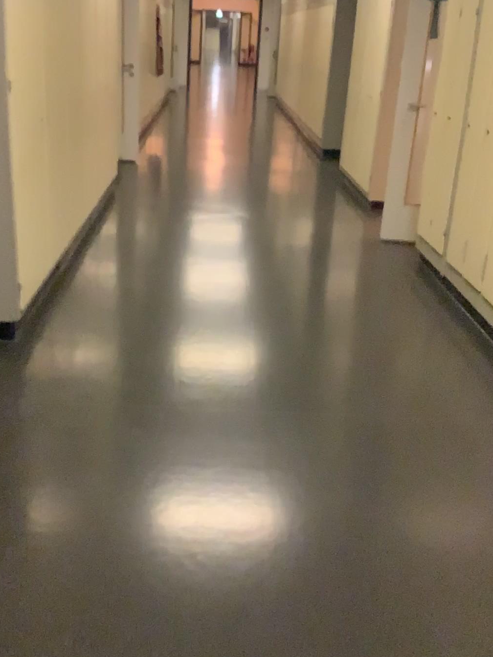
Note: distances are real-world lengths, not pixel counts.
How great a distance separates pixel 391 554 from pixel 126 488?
85 cm

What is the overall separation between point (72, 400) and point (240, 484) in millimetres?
854

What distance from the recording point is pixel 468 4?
439cm

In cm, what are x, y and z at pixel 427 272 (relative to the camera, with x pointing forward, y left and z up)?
(503, -115, 36)

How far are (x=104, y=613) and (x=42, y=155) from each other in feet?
8.75

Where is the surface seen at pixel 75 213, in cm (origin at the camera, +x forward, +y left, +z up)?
(484, 107, 72)

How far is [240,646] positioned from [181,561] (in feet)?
1.14

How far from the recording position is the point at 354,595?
2111 mm

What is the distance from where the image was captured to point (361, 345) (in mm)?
3788

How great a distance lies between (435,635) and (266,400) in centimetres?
135

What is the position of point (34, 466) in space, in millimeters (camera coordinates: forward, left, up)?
(2599, 707, -462)

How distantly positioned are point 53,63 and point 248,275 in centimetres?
161

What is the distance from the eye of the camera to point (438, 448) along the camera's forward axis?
9.51ft

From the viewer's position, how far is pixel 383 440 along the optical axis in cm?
293

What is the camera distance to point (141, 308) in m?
4.05

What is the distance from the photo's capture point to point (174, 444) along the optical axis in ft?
9.25

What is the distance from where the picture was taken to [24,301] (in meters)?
3.78

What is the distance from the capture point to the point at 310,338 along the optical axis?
3842 mm
